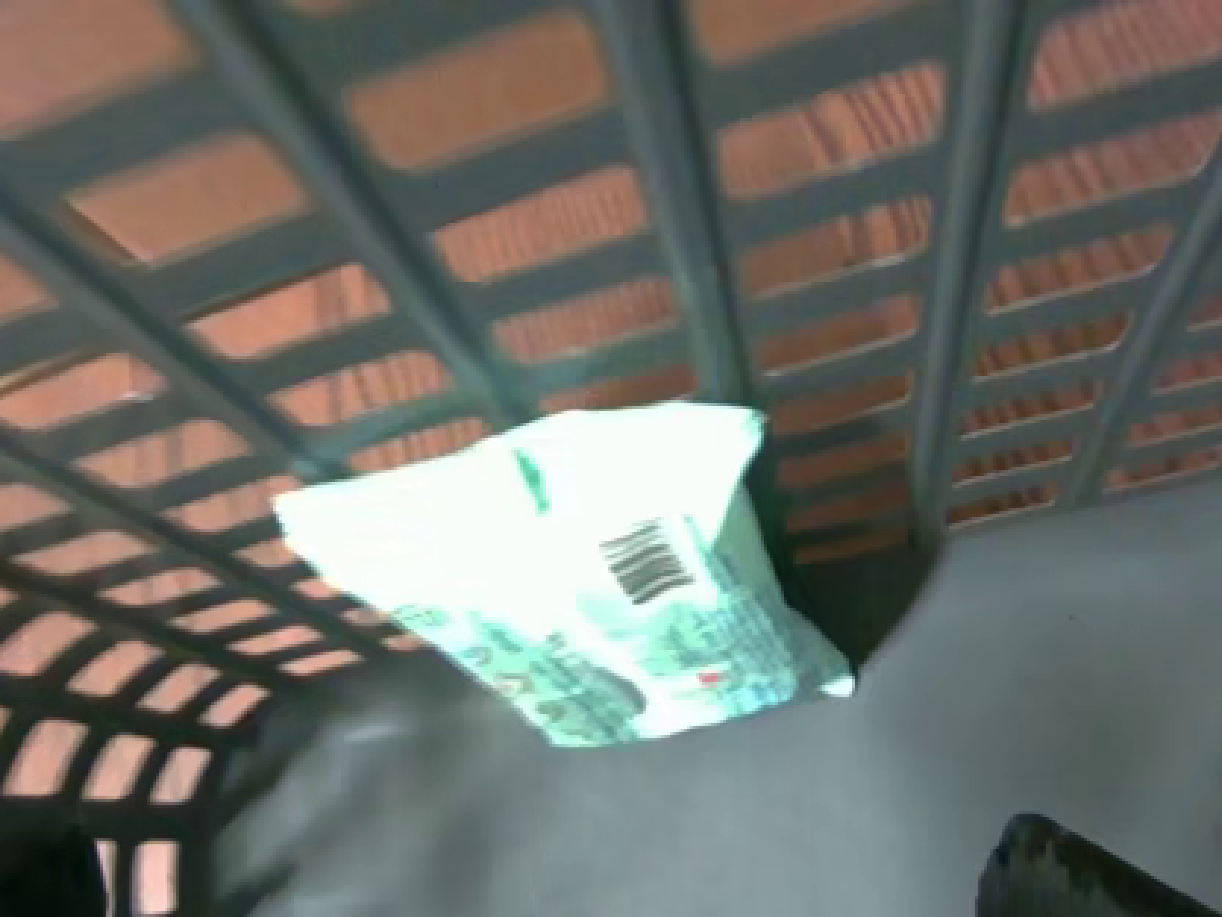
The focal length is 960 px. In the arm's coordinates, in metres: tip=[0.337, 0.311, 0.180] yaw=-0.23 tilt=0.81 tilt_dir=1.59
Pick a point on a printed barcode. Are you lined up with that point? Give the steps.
Printed barcode: pixel (650, 571)
Where the gripper would land if it went straight down: (690, 855)
Offset right in the picture ≈ 0.005 m, ignoring height (the point only appears left of the landing spot because of the viewpoint)
Offset up in the picture ≈ 0.047 m
Picture right, in the arm's axes = (cos(yaw), sin(yaw)) = (cos(-0.23), sin(-0.23)) = (0.974, -0.228)
Picture up, in the arm's axes = (-sin(yaw), cos(yaw)) = (0.228, 0.974)
Move = offset right × picture right + offset up × picture up = 0.005 × (0.974, -0.228) + 0.047 × (0.228, 0.974) = (0.016, 0.045) m
New position = tip + move = (0.337, 0.311) + (0.016, 0.045) = (0.353, 0.356) m
Length of the move = √(0.016² + 0.045²) = 0.048 m
Lined up (within 0.02 m)? 0.048 ≥ 0.02, so no
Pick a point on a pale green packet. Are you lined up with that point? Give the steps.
Pale green packet: pixel (559, 548)
Where the gripper would land if it went straight down: (690, 855)
Offset right in the picture ≈ -0.009 m
Offset up in the picture ≈ 0.050 m
Picture right, in the arm's axes = (cos(yaw), sin(yaw)) = (cos(-0.23), sin(-0.23)) = (0.974, -0.228)
Picture up, in the arm's axes = (-sin(yaw), cos(yaw)) = (0.228, 0.974)
Move = offset right × picture right + offset up × picture up = -0.009 × (0.974, -0.228) + 0.050 × (0.228, 0.974) = (0.003, 0.051) m
New position = tip + move = (0.337, 0.311) + (0.003, 0.051) = (0.340, 0.362) m
Length of the move = √(0.003² + 0.051²) = 0.051 m
Lined up (within 0.02 m)? 0.051 ≥ 0.02, so no
